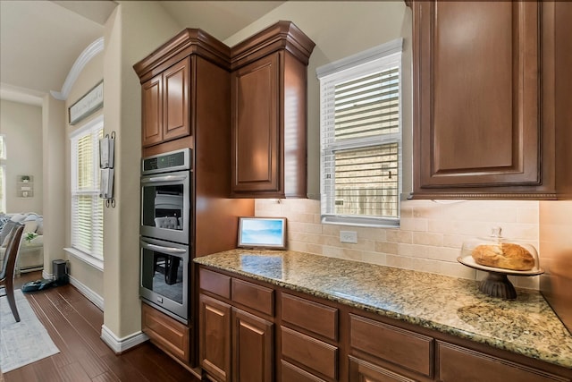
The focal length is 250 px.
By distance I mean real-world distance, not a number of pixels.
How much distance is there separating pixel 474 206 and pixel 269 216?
144 centimetres

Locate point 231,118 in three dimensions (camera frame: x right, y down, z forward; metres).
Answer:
(-0.45, -0.59, 2.05)

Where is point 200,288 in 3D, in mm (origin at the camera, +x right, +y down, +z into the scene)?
(-610, 696, 1790)

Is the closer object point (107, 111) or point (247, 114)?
point (247, 114)

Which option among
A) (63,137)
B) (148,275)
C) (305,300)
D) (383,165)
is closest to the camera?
(305,300)

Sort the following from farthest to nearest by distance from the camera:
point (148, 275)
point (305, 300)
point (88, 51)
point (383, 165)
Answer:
point (88, 51), point (148, 275), point (383, 165), point (305, 300)

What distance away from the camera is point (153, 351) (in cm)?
219

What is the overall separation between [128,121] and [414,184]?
2.30 metres

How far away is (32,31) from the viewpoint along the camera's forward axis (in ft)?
8.70

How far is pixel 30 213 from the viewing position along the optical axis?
10.4ft

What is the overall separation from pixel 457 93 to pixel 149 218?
228cm

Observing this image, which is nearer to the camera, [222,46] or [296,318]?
[296,318]

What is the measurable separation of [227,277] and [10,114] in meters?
3.45

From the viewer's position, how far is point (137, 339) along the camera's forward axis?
2232mm

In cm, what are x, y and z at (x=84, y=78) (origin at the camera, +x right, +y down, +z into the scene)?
(-275, -153, 341)

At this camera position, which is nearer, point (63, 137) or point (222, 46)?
point (222, 46)

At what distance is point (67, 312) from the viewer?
2.87 m

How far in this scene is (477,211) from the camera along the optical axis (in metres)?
1.34

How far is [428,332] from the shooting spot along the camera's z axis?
37.0 inches

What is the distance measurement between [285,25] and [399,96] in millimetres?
895

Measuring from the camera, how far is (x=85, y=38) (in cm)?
300

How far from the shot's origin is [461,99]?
1060 mm

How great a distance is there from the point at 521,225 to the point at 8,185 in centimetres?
447
